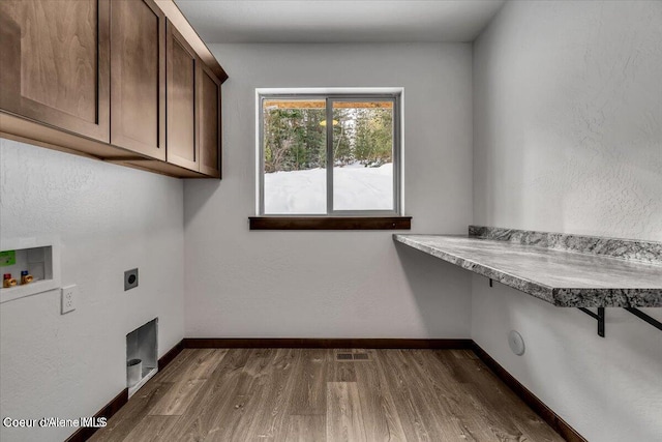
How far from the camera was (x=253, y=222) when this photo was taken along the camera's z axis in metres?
2.69

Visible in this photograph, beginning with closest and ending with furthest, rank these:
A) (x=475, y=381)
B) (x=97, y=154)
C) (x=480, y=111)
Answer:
(x=97, y=154)
(x=475, y=381)
(x=480, y=111)

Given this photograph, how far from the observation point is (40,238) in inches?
53.3

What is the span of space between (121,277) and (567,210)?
2.29 metres

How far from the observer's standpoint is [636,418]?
4.09 ft

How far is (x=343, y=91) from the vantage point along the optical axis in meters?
2.78

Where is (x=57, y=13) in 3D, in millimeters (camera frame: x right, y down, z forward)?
(-821, -621, 1049)

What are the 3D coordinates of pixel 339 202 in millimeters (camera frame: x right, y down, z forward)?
(71, -151, 2842)

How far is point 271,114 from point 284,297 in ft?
4.82

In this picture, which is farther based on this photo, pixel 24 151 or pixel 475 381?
pixel 475 381

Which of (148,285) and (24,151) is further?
(148,285)

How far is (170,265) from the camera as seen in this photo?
248 cm

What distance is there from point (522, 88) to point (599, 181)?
0.84m

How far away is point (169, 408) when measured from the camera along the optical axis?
1.85 metres

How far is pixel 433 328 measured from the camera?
106 inches

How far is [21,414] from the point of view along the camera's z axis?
1.27 m

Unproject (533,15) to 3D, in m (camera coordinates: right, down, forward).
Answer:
(1.11, -1.13, 1.92)

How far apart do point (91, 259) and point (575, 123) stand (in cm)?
234

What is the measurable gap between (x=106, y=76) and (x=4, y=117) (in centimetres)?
40

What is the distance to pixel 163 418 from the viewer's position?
69.2 inches

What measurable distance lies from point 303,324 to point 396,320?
72 cm

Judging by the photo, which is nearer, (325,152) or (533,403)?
(533,403)

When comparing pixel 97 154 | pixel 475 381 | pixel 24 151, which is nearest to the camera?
pixel 24 151
